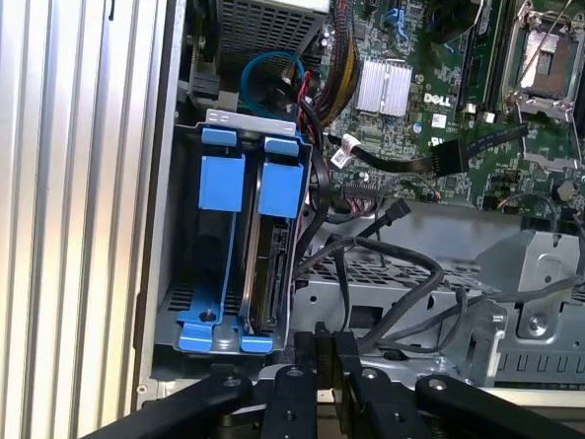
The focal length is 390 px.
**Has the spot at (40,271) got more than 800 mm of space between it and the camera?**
No.

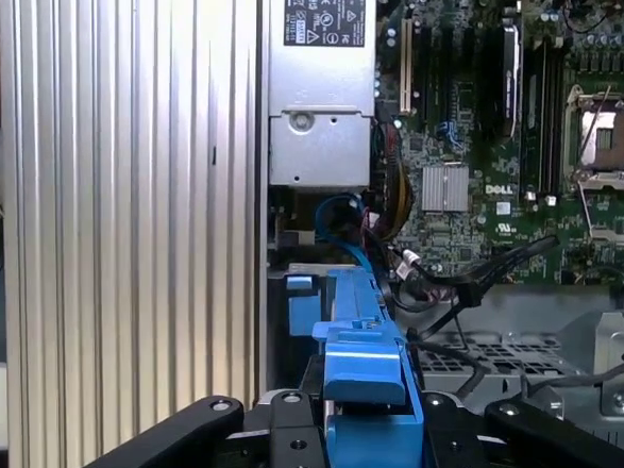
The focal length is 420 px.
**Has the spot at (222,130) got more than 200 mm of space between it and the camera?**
Yes.

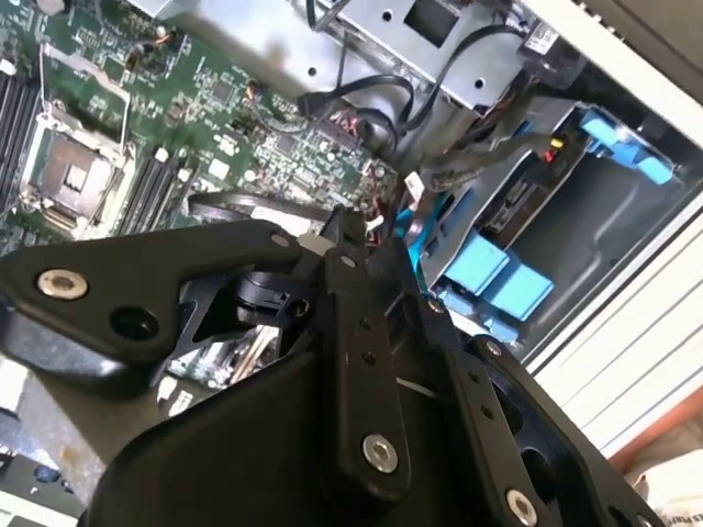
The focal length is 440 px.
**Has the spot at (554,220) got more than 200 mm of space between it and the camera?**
Yes.

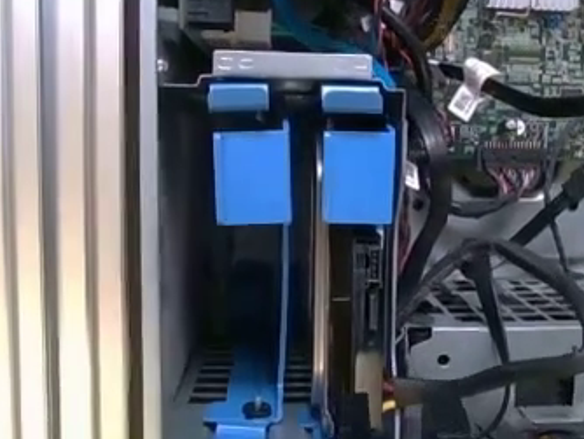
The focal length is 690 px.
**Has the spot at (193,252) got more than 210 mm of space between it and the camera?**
Yes.

